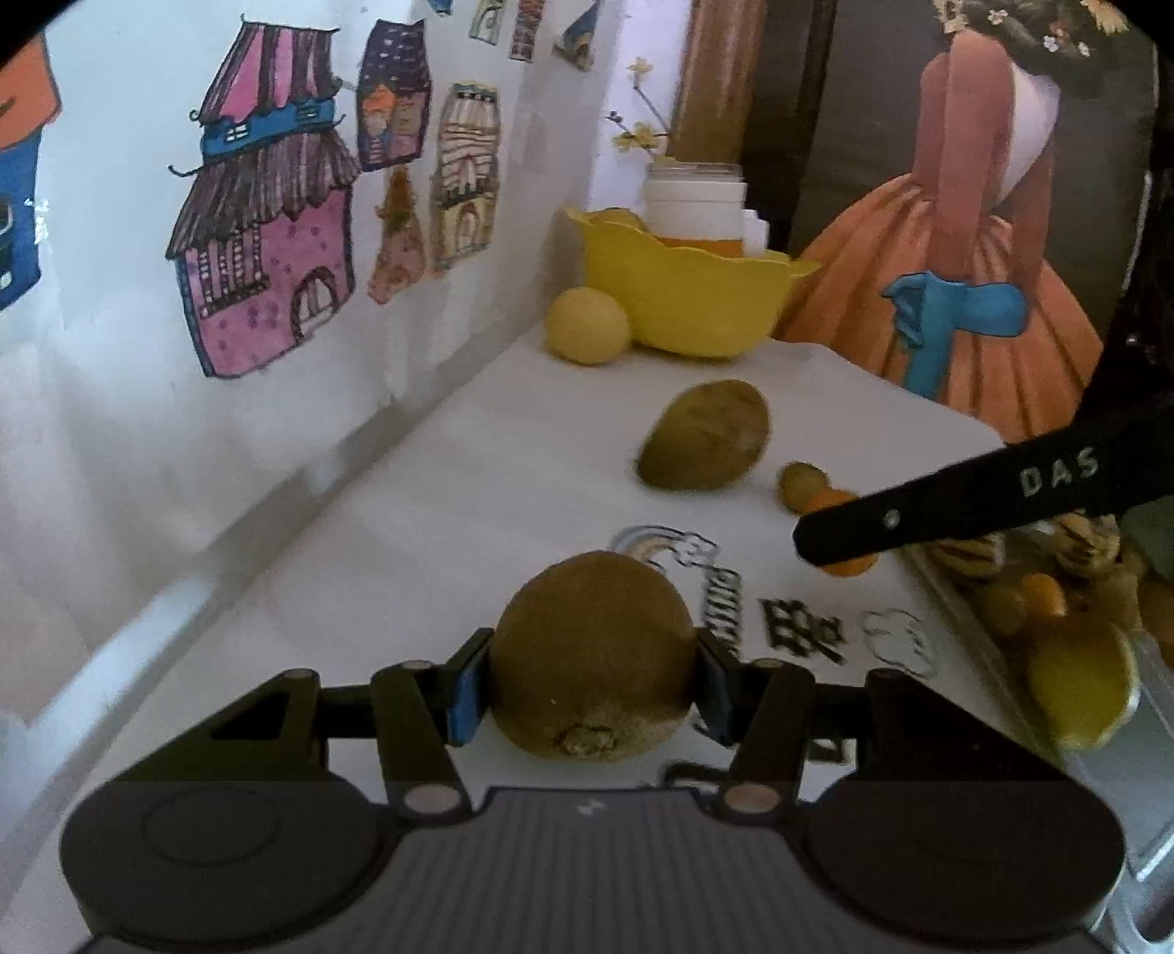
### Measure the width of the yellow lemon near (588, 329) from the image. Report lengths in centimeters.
The yellow lemon near (588, 329): about 6.1 cm.

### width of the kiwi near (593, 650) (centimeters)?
It's about 4.8 cm across.

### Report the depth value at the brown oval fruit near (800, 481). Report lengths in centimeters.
It's roughly 26.7 cm from the lens.

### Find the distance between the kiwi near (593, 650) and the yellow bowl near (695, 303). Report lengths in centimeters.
Straight line: 33.4 cm.

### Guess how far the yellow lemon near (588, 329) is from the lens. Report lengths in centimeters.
The yellow lemon near (588, 329) sits about 36.7 cm away.

